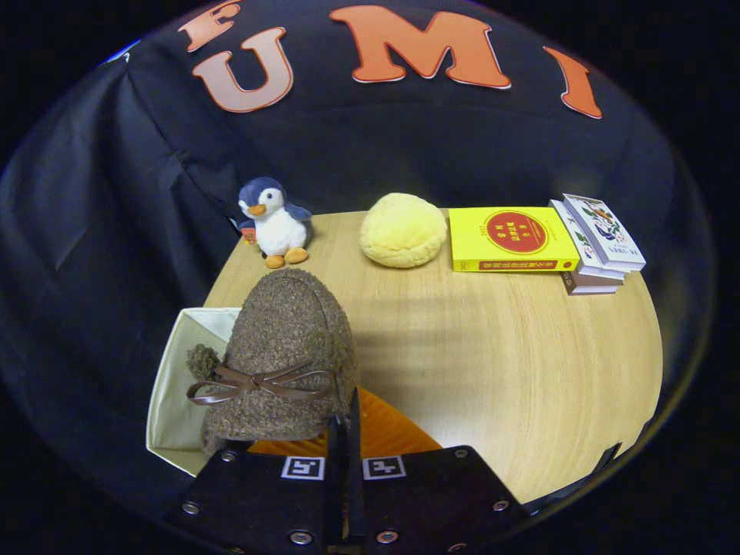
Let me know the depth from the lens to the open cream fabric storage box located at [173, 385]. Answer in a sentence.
From where the picture was taken, the open cream fabric storage box located at [173, 385] is about 25.0 cm away.
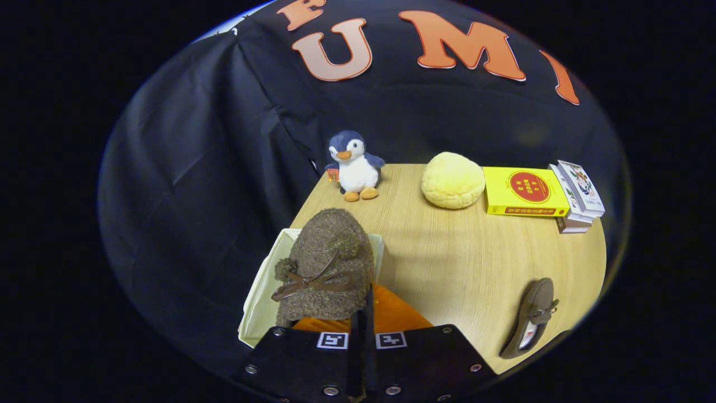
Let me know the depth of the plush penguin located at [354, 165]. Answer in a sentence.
From where the picture was taken, the plush penguin located at [354, 165] is about 50.2 cm away.
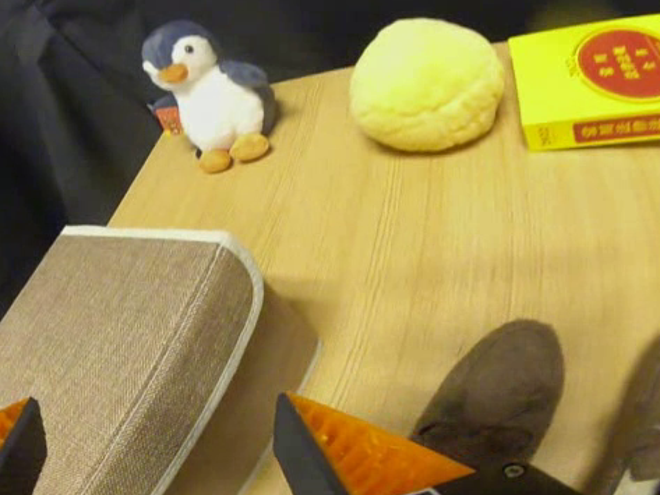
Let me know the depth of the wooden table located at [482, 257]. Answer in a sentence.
From where the picture was taken, the wooden table located at [482, 257] is about 39.6 cm away.
